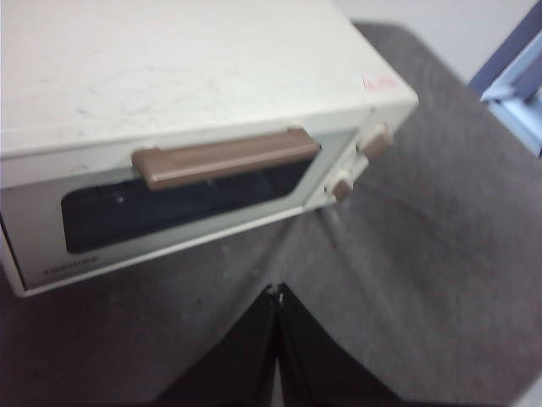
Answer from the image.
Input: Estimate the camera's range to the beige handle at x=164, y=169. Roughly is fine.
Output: 24 centimetres
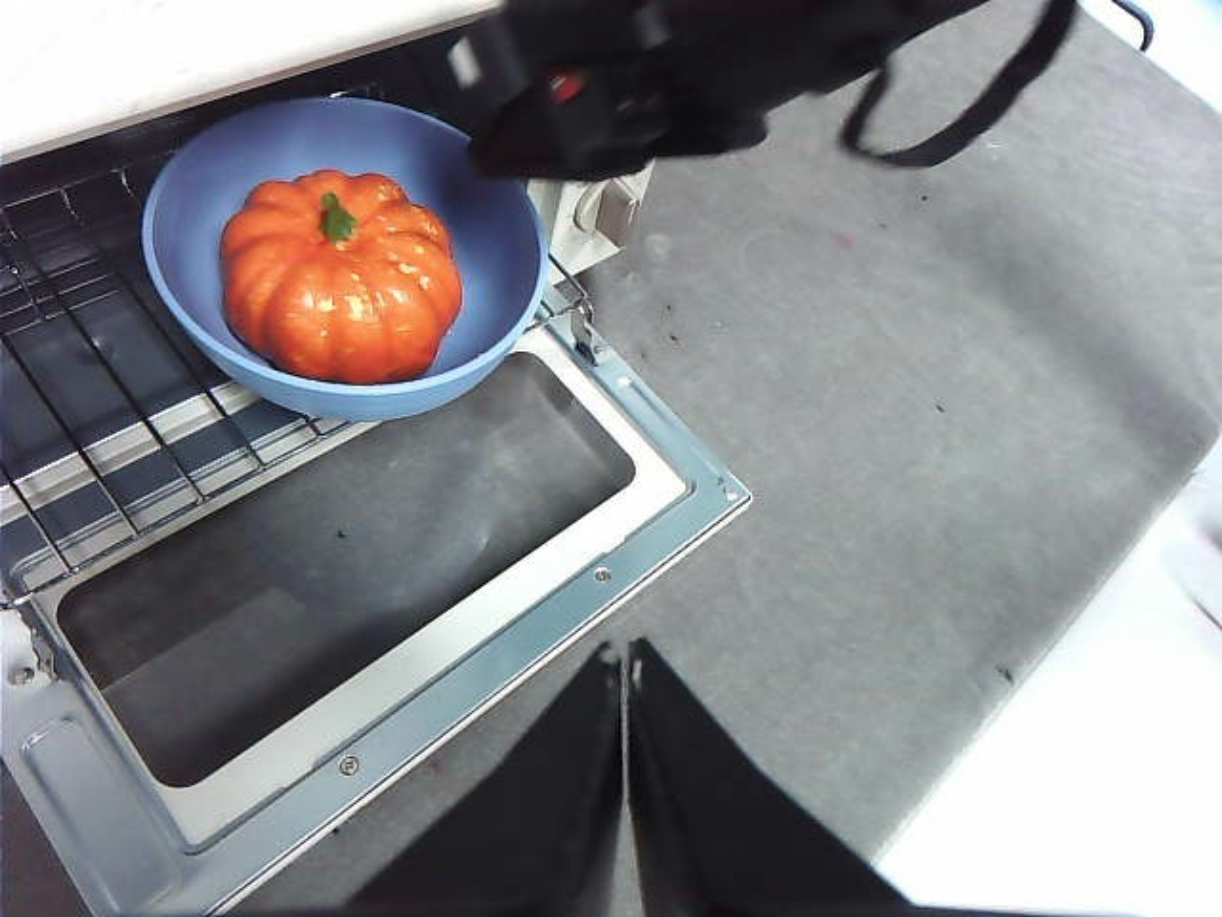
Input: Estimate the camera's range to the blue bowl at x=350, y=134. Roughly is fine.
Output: 34 centimetres
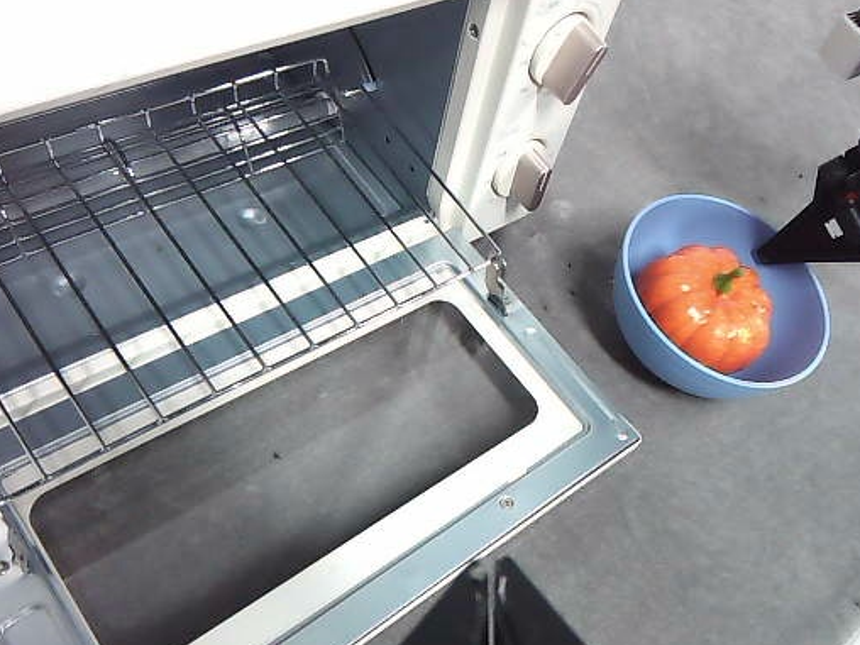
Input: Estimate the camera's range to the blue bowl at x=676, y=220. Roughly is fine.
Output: 50 centimetres
